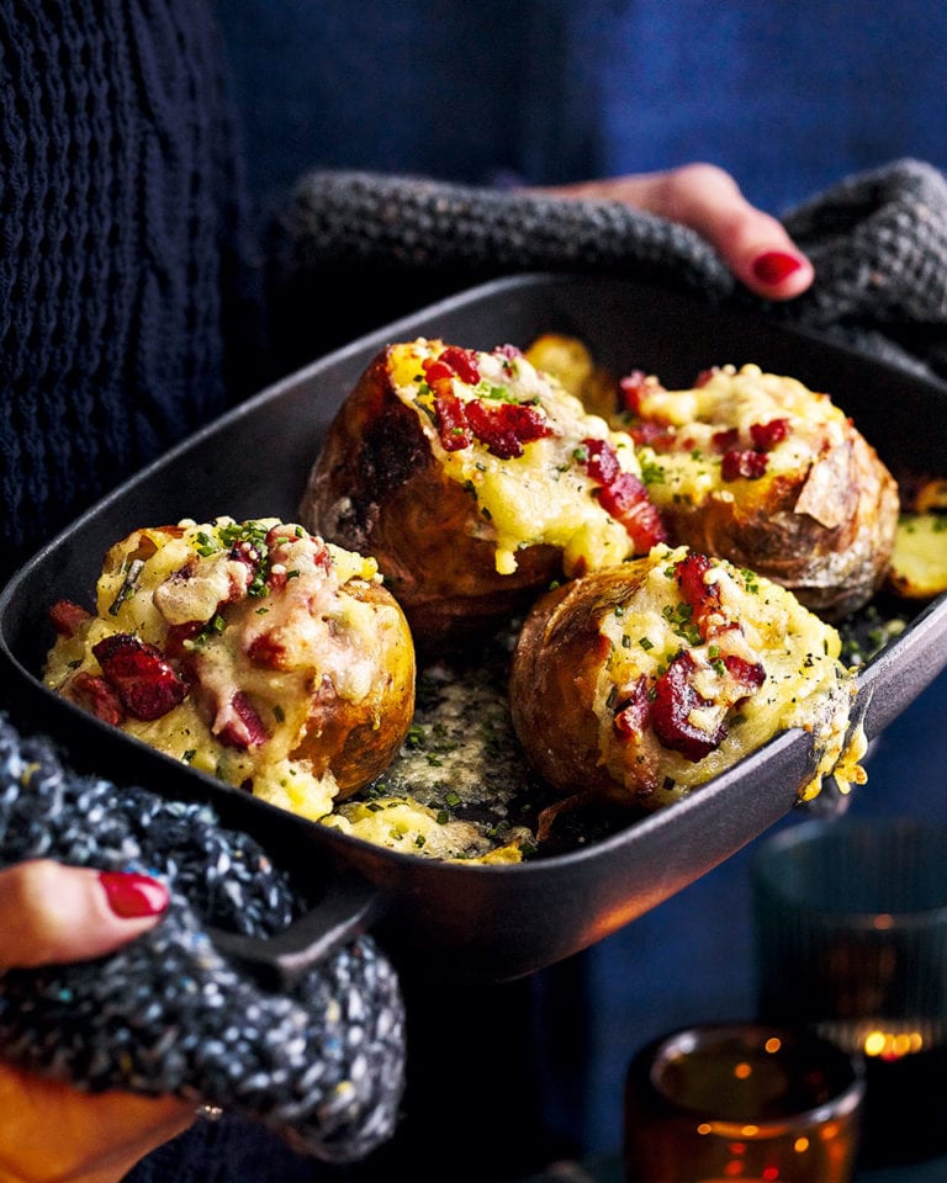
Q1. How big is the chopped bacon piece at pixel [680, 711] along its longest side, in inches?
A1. 1.0 in.

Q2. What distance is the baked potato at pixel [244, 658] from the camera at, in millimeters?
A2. 520 mm.

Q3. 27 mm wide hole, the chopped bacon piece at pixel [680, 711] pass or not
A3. Yes.

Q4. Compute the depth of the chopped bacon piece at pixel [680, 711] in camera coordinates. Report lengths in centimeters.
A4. 53.6 cm.

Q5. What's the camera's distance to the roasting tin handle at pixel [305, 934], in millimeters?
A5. 469 mm.

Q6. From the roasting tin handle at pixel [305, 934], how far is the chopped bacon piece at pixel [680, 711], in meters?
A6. 0.119 m.

